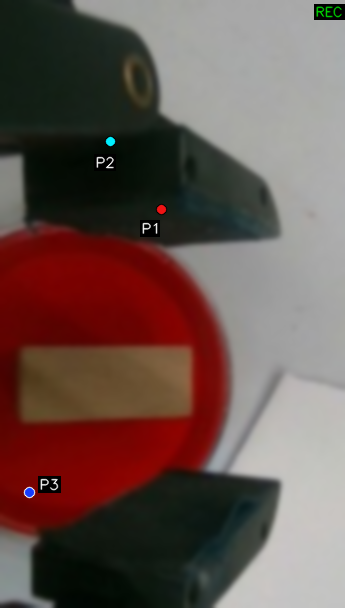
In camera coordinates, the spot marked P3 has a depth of 131 millimetres.
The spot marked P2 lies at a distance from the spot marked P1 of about 11 millimetres.
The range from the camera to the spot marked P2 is 78 millimetres.
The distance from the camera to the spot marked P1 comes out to 81 millimetres.
